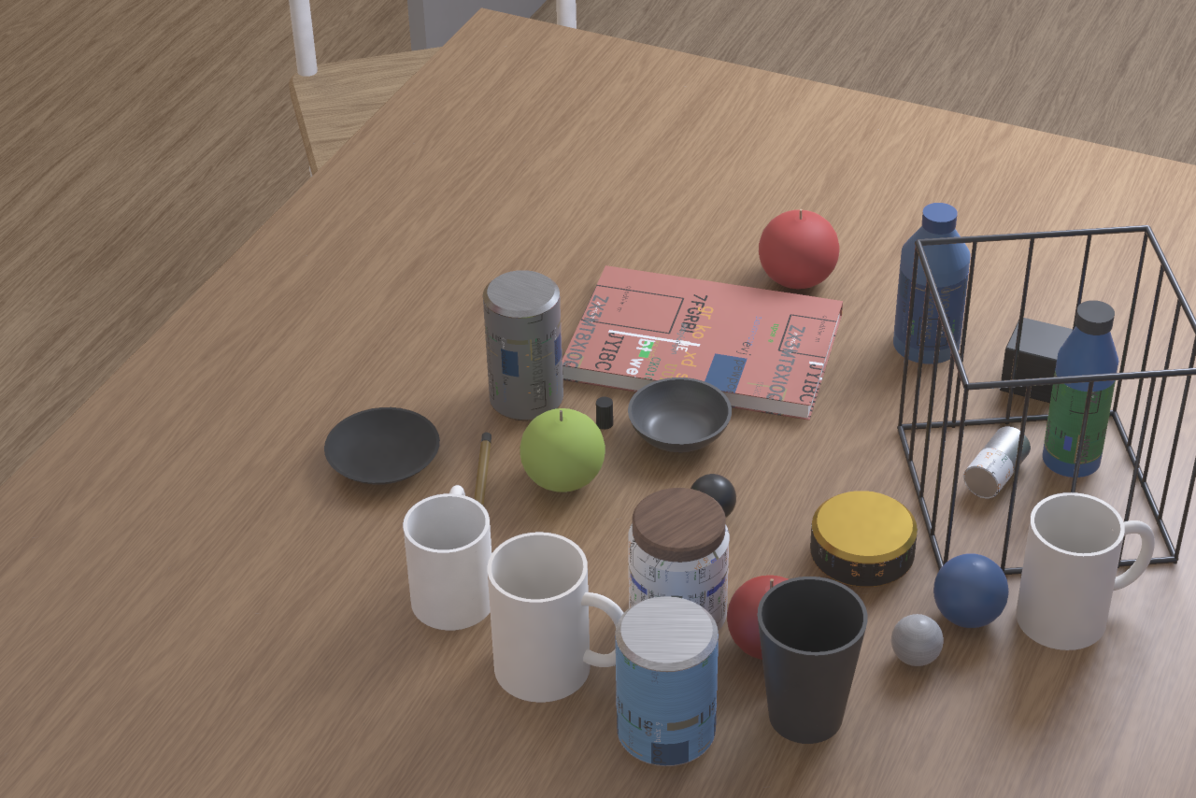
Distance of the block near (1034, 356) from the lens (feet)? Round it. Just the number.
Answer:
6
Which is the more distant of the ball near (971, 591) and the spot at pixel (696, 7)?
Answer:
spot at pixel (696, 7)
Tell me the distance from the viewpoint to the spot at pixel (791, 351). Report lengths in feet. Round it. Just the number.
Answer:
6
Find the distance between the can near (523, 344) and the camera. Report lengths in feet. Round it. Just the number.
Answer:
6
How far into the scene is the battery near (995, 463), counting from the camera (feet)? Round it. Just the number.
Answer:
6
